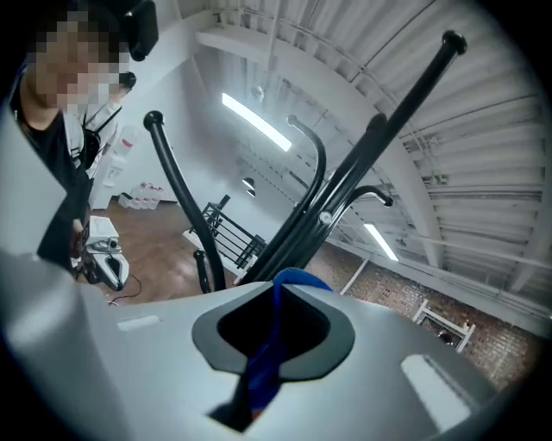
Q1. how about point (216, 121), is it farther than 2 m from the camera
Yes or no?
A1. Yes

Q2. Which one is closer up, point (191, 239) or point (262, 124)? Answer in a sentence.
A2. Between point (191, 239) and point (262, 124), the one that comes first in depth is point (262, 124).

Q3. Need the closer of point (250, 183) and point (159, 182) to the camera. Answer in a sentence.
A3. Between point (250, 183) and point (159, 182), the lens is nearest to point (159, 182).

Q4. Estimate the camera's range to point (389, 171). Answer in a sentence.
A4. Point (389, 171) appears at a camera distance of 1.06 m.

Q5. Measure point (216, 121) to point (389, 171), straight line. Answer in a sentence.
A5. The actual distance between point (216, 121) and point (389, 171) is close to 3.76 m.

